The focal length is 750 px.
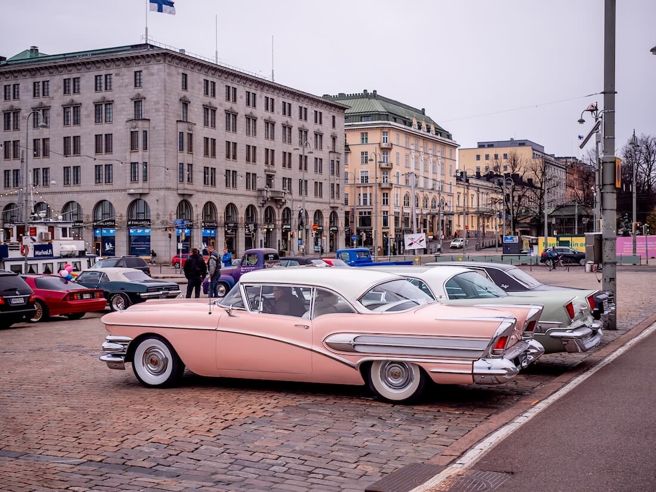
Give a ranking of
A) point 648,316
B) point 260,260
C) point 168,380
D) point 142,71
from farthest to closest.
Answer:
point 142,71
point 260,260
point 648,316
point 168,380

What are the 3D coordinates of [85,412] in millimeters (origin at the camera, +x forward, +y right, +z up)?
(8281, -2674, -1835)

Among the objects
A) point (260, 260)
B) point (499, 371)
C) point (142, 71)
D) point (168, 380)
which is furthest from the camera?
point (142, 71)

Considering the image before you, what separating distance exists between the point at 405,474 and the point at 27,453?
335cm

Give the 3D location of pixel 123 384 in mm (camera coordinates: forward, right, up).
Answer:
(10008, -2731, -1852)

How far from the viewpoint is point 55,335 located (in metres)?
16.8

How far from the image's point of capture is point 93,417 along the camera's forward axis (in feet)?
26.3

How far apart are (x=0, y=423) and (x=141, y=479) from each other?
2737 millimetres

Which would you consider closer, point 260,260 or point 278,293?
point 278,293

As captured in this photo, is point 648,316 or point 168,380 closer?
point 168,380

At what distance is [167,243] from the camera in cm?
6788

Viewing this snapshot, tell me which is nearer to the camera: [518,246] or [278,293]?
[278,293]

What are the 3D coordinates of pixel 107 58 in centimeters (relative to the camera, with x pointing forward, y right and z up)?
(6969, -2051, 1744)

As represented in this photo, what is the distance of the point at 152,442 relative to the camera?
6.93 metres

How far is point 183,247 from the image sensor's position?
69.4 m

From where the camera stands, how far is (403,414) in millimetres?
8039

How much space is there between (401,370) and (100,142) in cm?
6777

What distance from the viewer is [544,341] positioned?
35.1 ft

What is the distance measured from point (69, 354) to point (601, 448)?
9.66 metres

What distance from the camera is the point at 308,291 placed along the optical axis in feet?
29.6

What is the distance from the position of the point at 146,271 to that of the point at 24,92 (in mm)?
47831

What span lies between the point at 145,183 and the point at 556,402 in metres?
63.3

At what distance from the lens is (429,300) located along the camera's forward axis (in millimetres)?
9320
